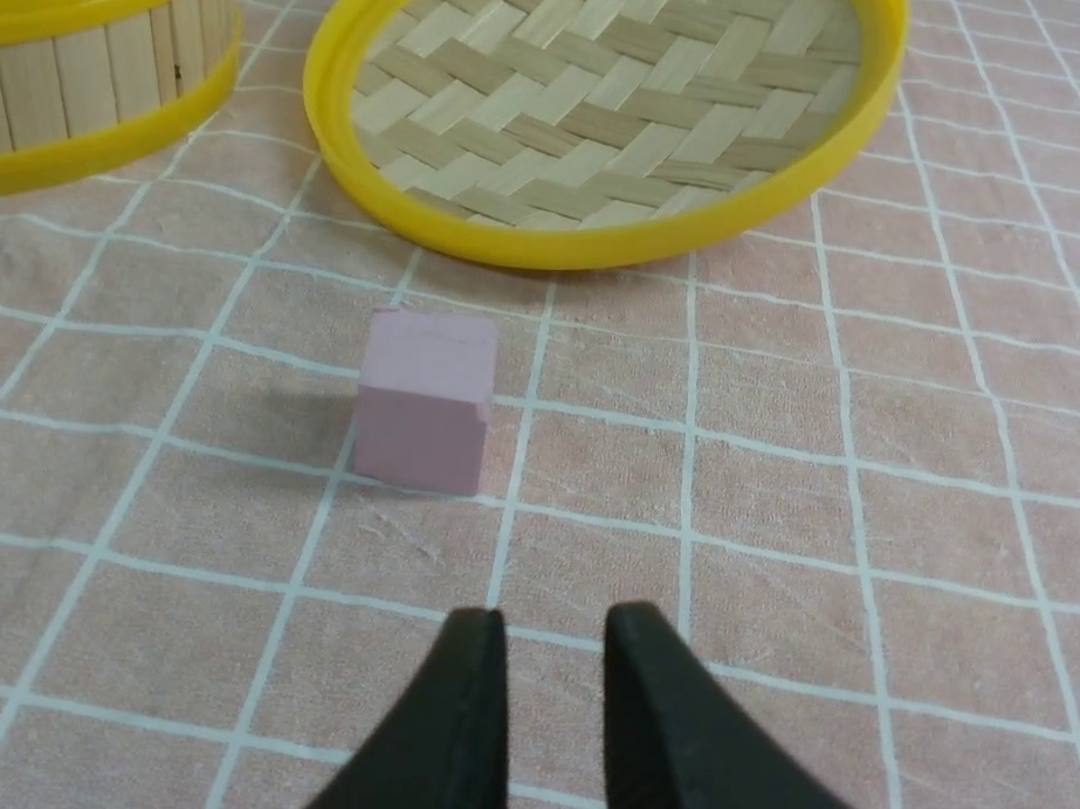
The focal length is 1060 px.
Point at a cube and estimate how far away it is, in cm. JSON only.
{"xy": [422, 410], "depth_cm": 26.6}
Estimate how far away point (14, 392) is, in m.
0.295
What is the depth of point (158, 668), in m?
0.238
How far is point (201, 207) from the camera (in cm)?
36.7
